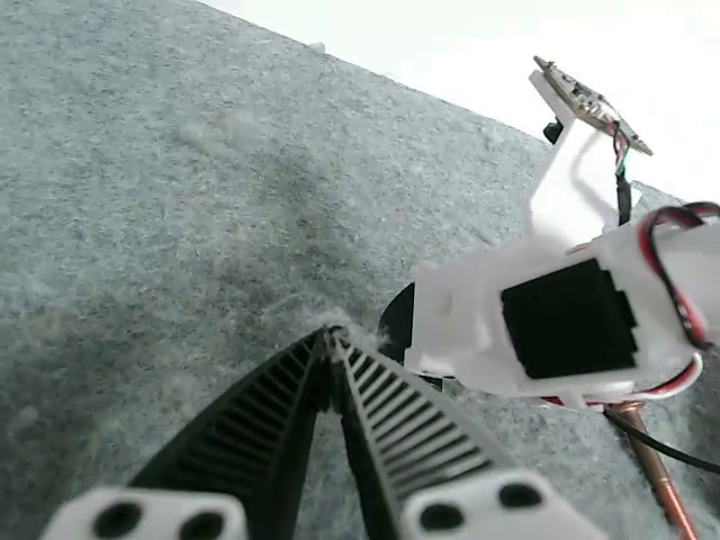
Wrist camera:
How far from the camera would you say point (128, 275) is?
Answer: About 0.218 meters.
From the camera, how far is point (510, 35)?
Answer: About 0.397 meters.
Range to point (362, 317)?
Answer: About 0.249 meters.
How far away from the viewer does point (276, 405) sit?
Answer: About 0.101 meters.
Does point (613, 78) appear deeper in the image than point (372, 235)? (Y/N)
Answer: Y.
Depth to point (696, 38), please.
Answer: About 0.385 meters.
